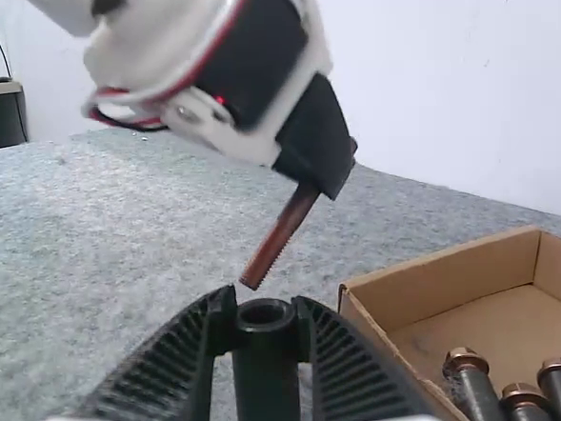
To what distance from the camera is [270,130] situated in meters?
0.121

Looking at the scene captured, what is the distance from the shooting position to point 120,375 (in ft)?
0.283

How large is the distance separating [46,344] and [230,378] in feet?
0.333

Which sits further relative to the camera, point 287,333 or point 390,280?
point 390,280

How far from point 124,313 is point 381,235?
198 millimetres

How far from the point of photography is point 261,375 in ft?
0.386

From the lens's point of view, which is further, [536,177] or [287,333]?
[536,177]

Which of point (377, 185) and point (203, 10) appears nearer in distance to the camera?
point (203, 10)

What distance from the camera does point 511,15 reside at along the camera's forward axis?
1.196ft

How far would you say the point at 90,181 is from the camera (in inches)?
17.47

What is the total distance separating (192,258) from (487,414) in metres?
0.210

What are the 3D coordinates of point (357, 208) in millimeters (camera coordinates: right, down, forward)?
(71, -2, 391)

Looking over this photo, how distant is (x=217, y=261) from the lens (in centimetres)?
30.8

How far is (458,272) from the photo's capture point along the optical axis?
251 millimetres

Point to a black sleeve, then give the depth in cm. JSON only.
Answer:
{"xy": [267, 374], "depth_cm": 11.8}

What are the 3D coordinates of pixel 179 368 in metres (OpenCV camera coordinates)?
(-0.021, 0.033, 0.092)

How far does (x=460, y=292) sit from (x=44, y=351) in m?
0.234

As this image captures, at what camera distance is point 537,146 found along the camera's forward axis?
378mm
